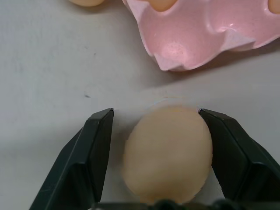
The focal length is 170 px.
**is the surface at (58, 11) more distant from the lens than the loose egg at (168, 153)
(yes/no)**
yes

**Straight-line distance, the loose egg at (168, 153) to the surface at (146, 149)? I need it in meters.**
Around 0.010 m, point to point.

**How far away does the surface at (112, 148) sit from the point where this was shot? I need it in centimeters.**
It's roughly 9.5 cm from the lens.

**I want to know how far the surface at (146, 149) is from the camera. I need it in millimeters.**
It's 78 mm away.

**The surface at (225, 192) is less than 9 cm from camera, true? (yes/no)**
yes

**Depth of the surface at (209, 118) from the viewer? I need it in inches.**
Maybe 3.5 in.

